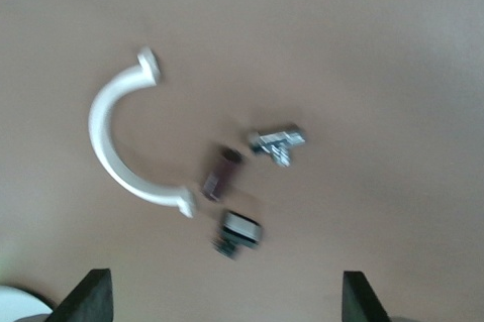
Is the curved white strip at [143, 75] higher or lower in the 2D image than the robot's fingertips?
The curved white strip at [143, 75] is higher in the 2D image.
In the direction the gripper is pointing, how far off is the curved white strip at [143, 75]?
About 25.7 centimetres.
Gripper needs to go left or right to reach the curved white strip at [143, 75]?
My answer: left.
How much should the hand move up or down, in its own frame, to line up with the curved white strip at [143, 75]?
The gripper should go 11.3 centimetres up.
